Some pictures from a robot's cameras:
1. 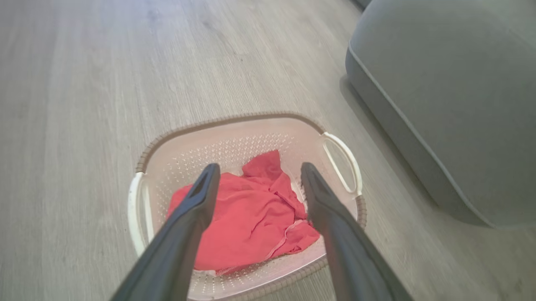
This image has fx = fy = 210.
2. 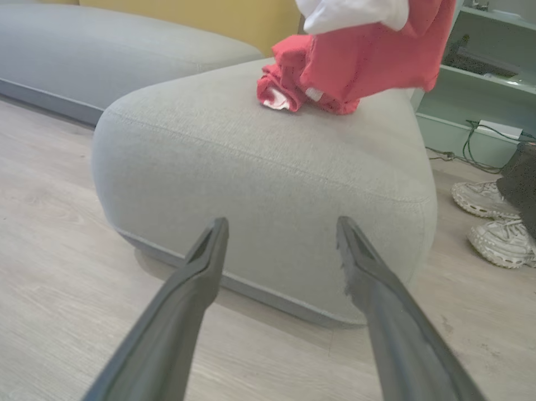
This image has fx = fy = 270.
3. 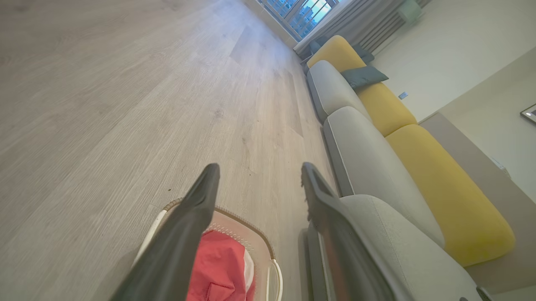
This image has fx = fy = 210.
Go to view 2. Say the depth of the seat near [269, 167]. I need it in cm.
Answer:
38.4
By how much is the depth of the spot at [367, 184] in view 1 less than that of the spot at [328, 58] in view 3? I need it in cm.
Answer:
244.9
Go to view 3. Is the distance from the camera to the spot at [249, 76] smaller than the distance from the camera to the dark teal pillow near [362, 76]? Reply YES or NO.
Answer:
YES.
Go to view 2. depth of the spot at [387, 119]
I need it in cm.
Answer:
51.3
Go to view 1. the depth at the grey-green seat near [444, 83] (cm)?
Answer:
39.3
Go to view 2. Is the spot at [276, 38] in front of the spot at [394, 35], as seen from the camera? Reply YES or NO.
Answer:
NO.
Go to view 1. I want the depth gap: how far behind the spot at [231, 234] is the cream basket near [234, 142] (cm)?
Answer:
5.3
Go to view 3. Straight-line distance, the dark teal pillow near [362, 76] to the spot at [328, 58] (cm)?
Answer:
57.0
